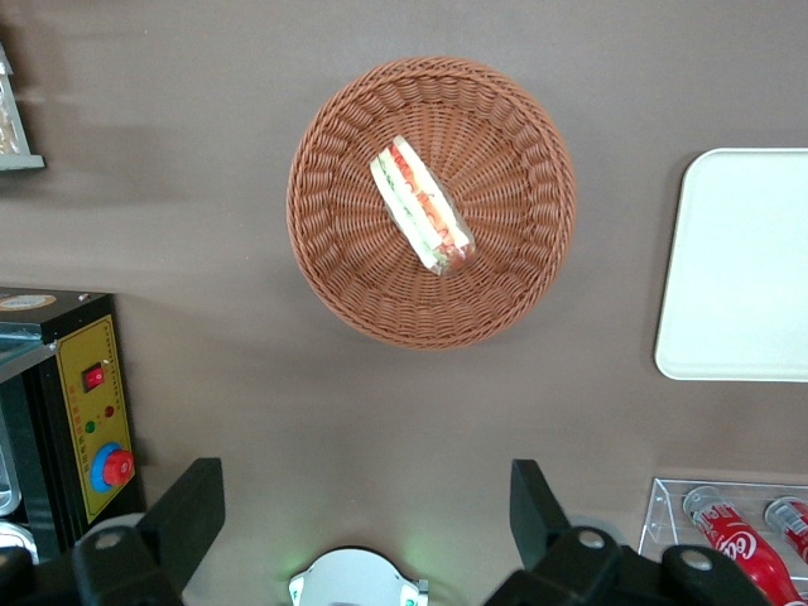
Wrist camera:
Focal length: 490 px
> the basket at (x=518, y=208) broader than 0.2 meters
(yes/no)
yes
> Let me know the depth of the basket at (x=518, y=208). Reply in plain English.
Its depth is about 0.532 meters.
